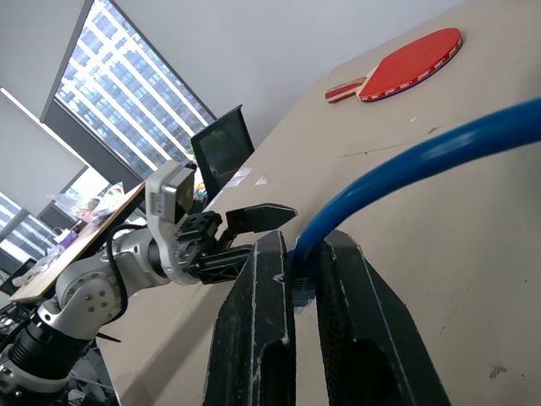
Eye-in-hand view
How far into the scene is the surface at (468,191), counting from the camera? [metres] 0.241 metres
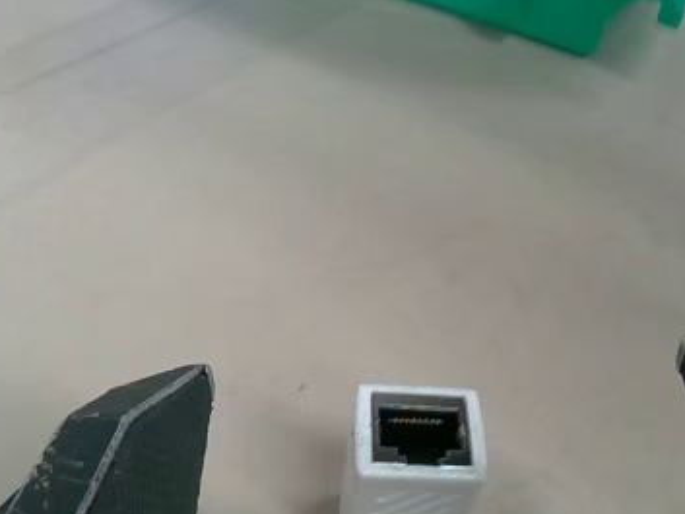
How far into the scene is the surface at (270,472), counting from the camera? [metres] 0.139 metres
